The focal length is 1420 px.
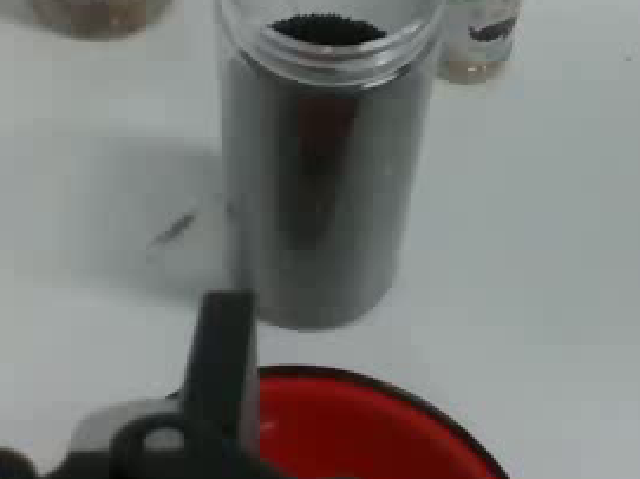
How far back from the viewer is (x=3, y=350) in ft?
1.695

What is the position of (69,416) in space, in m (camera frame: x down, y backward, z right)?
(0.062, -0.507, -0.088)

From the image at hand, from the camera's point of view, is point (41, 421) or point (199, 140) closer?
point (41, 421)

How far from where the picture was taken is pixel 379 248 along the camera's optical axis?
48.8cm

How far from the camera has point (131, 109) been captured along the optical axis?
1.847 ft

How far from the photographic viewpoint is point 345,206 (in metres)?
0.448

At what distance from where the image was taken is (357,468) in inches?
18.31

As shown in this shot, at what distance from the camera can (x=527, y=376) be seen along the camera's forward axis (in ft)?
1.705

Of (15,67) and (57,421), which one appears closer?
(57,421)

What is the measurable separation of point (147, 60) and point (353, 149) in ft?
0.595

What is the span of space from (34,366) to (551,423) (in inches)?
7.30

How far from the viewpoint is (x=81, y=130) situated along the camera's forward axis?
0.558 meters

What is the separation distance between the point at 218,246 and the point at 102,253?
0.043 metres

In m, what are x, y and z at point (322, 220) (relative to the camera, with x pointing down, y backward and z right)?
(-0.006, -0.454, 0.001)

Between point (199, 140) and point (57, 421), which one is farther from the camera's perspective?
point (199, 140)

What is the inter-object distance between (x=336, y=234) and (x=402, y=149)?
4.4 cm

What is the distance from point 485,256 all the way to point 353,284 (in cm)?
6.6

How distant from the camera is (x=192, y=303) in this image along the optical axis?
52.7 centimetres

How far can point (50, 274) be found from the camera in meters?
0.530

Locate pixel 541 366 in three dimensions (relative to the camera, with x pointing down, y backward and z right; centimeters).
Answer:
(4.6, -52.2, 8.1)

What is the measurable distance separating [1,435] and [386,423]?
5.55 inches
